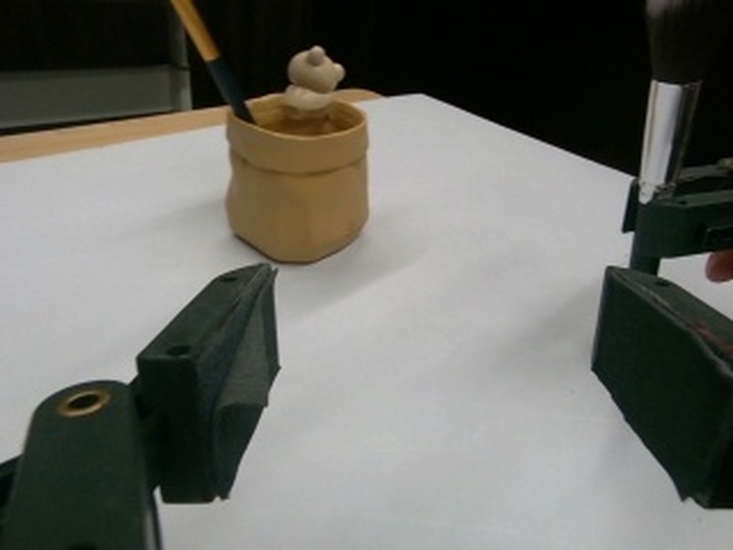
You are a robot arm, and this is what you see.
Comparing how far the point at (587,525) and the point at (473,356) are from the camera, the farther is the point at (473,356).
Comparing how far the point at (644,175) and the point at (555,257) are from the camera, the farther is the point at (555,257).
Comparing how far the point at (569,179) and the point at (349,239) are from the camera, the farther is the point at (569,179).
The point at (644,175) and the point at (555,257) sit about 164 millimetres from each other.
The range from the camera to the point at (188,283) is 266 millimetres.
